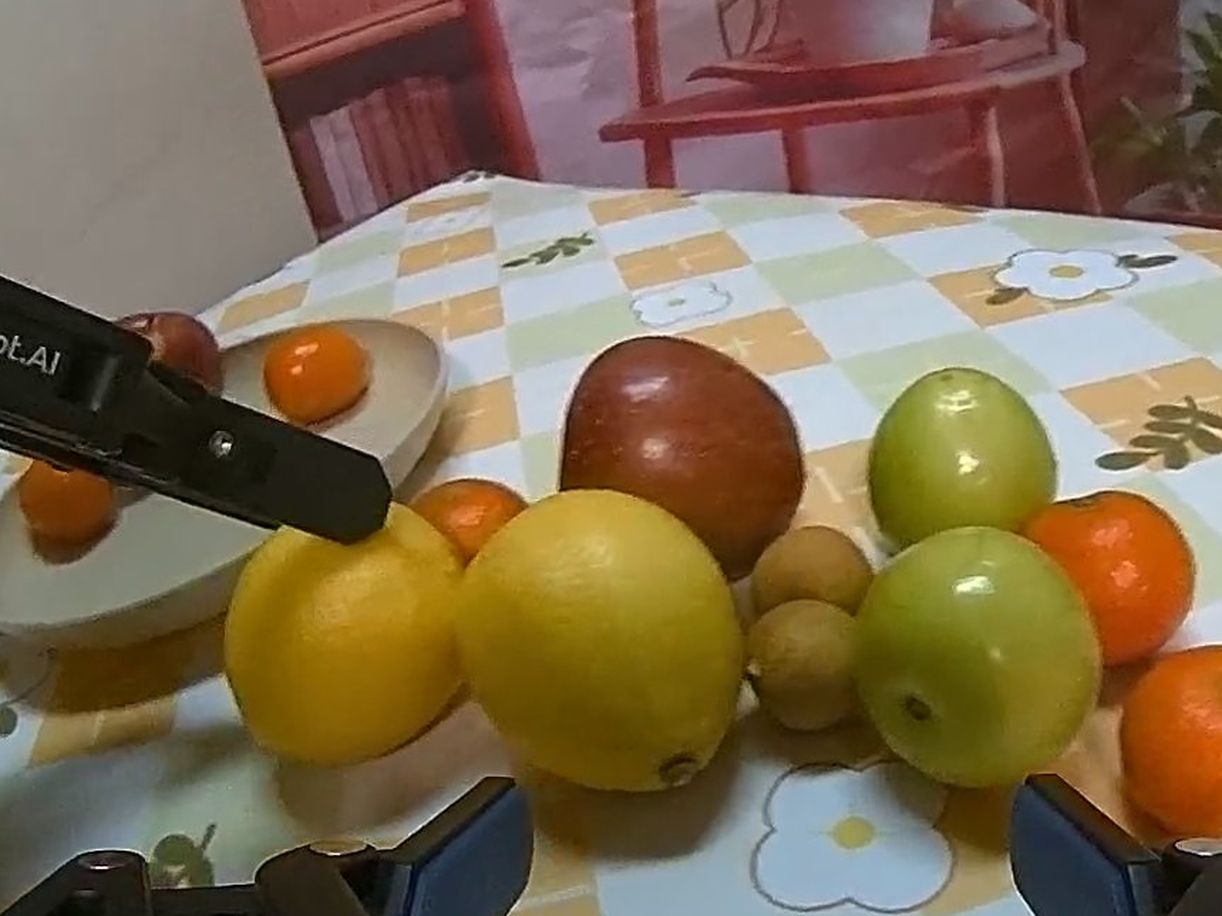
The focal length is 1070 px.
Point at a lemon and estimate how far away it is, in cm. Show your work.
Location: (601, 619)
Opposite edges: (601, 490), (601, 788)
Size in pixels = 788 - 490 = 298 px
Physical size ≈ 5.9 cm
Depth = focal length × physical size / size in pixels = 1070 × 5.9 / 298 = 21.2 cm
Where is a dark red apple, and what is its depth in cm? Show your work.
Location: (672, 427)
Opposite edges: (577, 386), (798, 503)
Size in pixels = √((798 - 577)² + (503 - 386)²) = 250 px
Physical size ≈ 6.0 cm
Depth = focal length × physical size / size in pixels = 1070 × 6.0 / 250 = 25.7 cm
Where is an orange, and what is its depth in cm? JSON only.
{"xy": [1217, 734], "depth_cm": 17.3}
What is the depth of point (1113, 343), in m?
0.348
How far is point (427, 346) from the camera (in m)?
0.371
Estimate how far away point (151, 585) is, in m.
0.310
